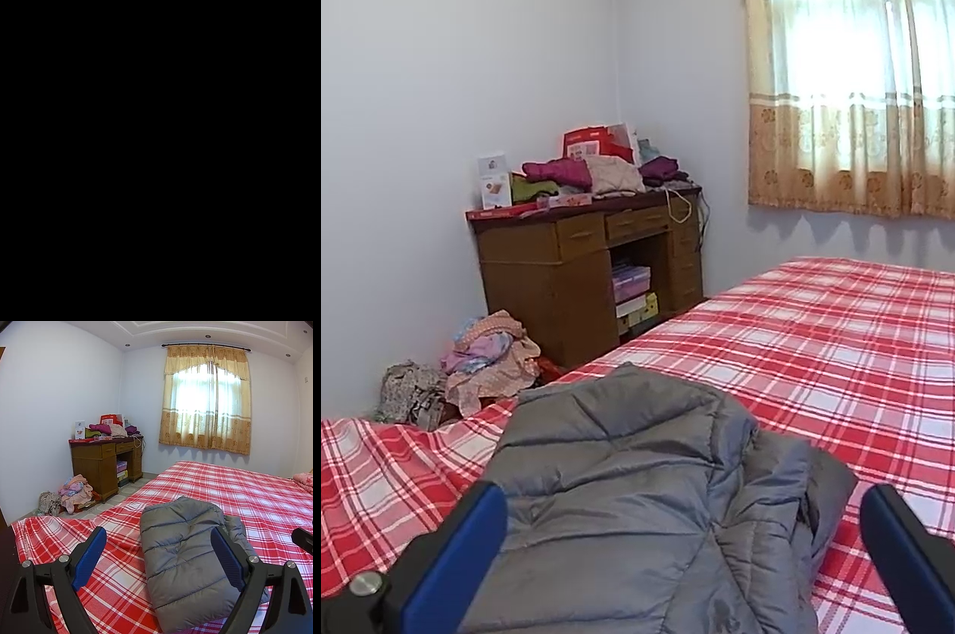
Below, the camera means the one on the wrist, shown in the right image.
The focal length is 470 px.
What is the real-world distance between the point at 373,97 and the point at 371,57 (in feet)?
0.664

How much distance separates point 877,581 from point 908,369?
45.0 cm

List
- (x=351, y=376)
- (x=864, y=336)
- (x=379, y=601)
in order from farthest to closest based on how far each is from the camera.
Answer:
(x=351, y=376)
(x=864, y=336)
(x=379, y=601)

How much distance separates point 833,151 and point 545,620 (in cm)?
237.0

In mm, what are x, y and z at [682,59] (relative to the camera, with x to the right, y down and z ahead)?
(239, -1576, 2505)

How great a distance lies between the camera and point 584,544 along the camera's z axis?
0.262 m

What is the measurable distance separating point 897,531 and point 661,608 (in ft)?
0.542

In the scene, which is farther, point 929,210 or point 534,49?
point 534,49

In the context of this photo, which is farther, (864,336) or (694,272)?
(694,272)

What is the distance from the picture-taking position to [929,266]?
1.995 metres

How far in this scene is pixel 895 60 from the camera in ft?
5.672

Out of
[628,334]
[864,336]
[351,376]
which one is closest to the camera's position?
[864,336]

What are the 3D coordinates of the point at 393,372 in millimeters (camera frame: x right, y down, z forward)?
(-1094, 218, 1843)

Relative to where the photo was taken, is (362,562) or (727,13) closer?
(362,562)

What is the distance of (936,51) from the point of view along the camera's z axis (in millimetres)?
1598

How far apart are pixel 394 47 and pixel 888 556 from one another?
236.1 centimetres

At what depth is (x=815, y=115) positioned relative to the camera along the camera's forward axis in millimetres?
2091

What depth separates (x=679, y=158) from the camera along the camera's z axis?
2.704 m

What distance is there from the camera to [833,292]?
3.593 feet

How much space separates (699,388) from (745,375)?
12.23 inches

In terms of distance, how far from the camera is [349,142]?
1.597 m

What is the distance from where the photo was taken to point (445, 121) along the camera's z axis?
76.55 inches

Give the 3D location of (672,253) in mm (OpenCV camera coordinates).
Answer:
(182, -348, 2510)
